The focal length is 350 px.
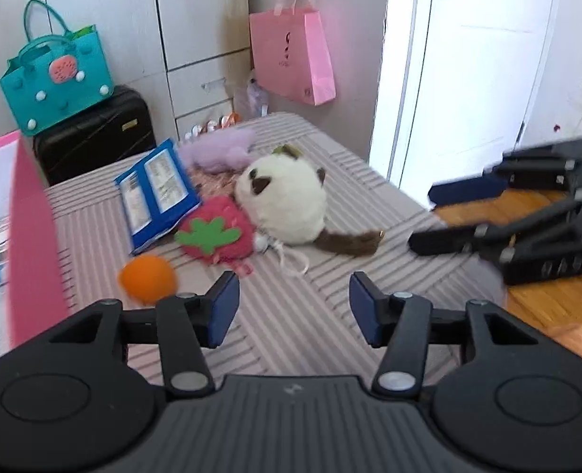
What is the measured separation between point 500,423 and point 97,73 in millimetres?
1013

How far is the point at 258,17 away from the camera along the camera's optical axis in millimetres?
923

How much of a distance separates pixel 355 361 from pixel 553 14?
5.165ft

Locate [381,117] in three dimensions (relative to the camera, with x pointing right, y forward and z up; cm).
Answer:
(23.8, 86.3, 30.8)

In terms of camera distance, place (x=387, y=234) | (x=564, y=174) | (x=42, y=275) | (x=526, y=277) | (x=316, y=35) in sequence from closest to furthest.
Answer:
(x=526, y=277)
(x=564, y=174)
(x=42, y=275)
(x=387, y=234)
(x=316, y=35)

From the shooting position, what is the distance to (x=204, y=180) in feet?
1.151

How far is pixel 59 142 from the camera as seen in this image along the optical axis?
2.485 ft

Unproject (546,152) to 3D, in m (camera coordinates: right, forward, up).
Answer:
(0.177, 0.191, 0.052)

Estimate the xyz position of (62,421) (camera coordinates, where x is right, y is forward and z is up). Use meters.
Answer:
(-0.038, 0.044, -0.032)

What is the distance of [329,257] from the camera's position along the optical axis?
31.8 cm

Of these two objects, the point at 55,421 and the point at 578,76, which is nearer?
the point at 55,421

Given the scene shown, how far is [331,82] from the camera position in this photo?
2.967 feet

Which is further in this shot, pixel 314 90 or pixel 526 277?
pixel 314 90

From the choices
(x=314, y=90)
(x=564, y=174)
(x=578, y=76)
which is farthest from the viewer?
(x=578, y=76)

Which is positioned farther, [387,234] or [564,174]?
[387,234]

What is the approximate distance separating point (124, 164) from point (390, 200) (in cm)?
33.3

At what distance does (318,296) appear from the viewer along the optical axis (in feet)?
0.947

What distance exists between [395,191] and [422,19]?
607mm

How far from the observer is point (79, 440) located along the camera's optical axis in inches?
1.62

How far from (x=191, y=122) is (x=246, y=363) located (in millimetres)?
1183

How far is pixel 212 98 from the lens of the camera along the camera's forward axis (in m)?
1.243

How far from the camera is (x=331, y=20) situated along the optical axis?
2.650ft

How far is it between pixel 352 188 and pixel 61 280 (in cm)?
32.2
